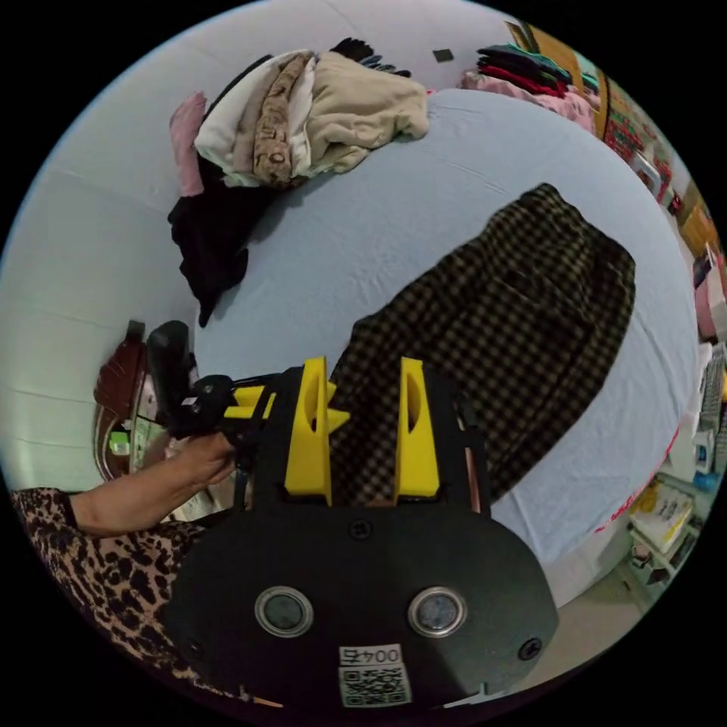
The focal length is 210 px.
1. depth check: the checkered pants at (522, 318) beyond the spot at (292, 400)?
yes
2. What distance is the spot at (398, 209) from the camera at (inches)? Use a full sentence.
The camera is separated from the spot at (398, 209) by 11.5 in.
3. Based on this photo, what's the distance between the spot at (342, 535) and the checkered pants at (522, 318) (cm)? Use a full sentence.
A straight line from the spot at (342, 535) to the checkered pants at (522, 318) would be 25.4 cm long.
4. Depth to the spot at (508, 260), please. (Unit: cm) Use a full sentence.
The range from the camera to the spot at (508, 260) is 19.9 cm.
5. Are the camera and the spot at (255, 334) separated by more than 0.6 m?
no
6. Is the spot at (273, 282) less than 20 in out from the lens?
yes
